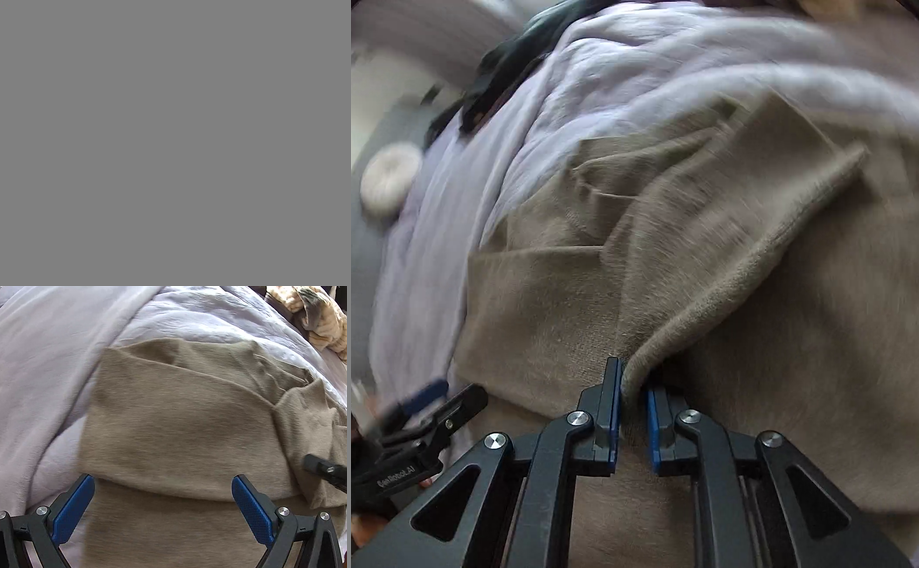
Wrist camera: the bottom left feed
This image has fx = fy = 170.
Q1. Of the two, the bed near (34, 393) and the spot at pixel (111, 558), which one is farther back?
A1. The bed near (34, 393)

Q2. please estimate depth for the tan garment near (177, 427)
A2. 165 millimeters

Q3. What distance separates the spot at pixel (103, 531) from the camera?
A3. 126 millimeters

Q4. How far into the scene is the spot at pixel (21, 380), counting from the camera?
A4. 156 millimeters

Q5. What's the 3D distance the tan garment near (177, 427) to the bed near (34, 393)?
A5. 187 millimeters

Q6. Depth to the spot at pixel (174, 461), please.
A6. 155 millimeters

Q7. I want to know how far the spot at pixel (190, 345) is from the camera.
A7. 206 millimeters

